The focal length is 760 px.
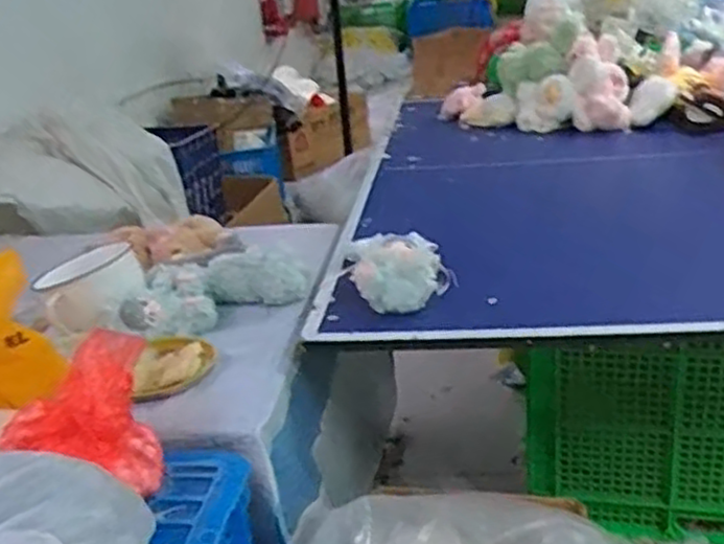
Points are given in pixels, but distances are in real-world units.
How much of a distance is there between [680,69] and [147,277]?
1.430 meters

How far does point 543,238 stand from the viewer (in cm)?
154.3

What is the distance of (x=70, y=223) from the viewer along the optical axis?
1707mm

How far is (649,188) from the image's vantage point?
153.6 centimetres

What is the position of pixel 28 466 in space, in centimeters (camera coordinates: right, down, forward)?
(-24.9, 14.5, 57.8)

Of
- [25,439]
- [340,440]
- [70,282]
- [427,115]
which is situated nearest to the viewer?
[25,439]

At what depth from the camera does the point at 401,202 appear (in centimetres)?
139.9

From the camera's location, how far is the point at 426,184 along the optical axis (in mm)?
1456

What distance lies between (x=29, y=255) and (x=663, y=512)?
1.057 meters

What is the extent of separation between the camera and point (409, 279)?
3.123ft

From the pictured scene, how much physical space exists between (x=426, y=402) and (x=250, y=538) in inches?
38.38

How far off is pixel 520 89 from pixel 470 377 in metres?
0.695

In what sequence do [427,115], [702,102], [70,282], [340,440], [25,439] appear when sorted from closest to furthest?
[25,439] → [70,282] → [340,440] → [702,102] → [427,115]

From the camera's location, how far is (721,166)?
1.504 meters

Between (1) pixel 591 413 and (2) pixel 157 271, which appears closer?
(2) pixel 157 271

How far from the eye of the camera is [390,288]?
93.4 centimetres

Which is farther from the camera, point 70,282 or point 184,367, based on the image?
point 70,282

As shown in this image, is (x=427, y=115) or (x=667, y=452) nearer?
(x=667, y=452)

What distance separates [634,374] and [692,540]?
32.3 cm

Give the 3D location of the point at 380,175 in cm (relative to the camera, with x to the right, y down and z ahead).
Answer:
(3.8, -19.2, 150.0)

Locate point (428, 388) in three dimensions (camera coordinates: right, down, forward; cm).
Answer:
(15.0, 26.1, 169.1)

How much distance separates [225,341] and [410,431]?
0.768 m

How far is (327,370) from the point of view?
1.070 meters
